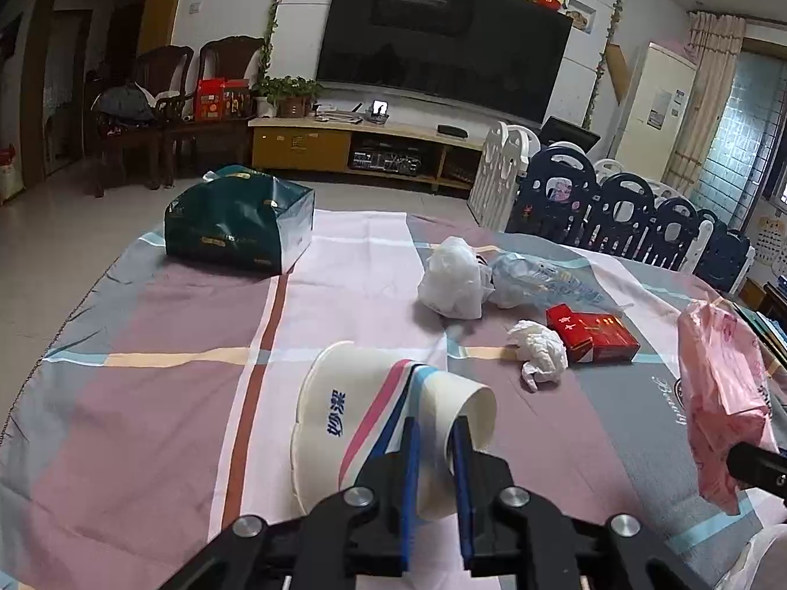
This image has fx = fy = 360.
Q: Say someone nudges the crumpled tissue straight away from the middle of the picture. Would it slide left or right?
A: right
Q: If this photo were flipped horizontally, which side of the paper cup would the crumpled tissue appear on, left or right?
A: left
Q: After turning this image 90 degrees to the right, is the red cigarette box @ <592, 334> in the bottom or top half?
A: bottom
